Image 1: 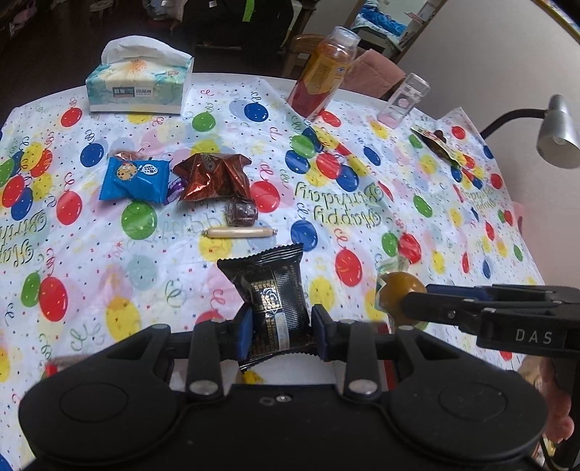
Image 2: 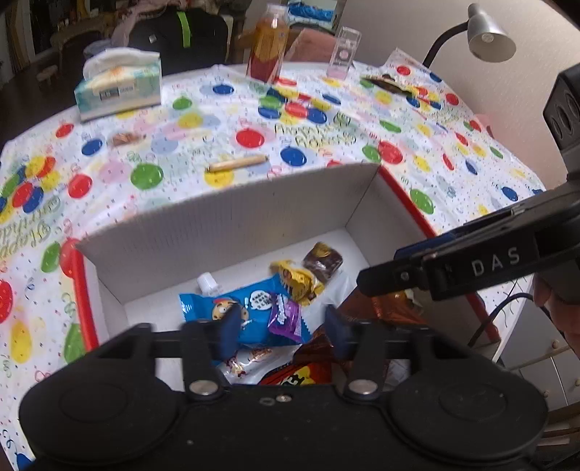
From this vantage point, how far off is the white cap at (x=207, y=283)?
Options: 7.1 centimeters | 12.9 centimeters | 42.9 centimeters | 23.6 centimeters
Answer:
23.6 centimeters
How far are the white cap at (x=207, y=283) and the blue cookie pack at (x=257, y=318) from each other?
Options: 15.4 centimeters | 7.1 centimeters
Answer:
7.1 centimeters
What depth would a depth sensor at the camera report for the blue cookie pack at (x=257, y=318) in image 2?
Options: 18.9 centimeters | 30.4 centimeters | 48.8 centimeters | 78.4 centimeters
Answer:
18.9 centimeters
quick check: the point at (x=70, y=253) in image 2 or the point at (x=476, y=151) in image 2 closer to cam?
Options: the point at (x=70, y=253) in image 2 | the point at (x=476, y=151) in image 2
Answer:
the point at (x=70, y=253) in image 2
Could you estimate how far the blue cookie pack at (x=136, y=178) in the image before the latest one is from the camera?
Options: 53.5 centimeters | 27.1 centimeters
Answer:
27.1 centimeters
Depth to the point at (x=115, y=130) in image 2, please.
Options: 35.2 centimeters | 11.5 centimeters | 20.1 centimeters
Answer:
35.2 centimeters
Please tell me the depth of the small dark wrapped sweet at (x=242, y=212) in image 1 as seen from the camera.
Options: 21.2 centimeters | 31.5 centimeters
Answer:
31.5 centimeters
